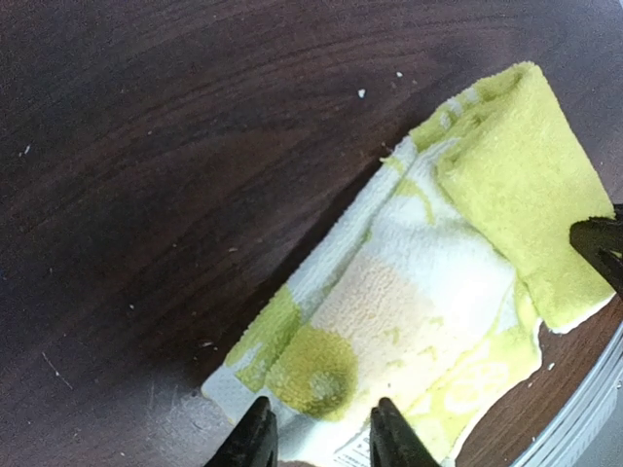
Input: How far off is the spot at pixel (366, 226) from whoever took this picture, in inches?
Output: 4.5
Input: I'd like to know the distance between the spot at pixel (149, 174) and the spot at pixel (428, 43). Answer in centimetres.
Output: 13.2
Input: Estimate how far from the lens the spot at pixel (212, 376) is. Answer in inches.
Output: 4.2
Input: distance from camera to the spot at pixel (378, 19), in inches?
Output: 4.7
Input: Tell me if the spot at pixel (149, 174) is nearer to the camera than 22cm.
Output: yes
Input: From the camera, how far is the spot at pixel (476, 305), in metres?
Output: 0.122
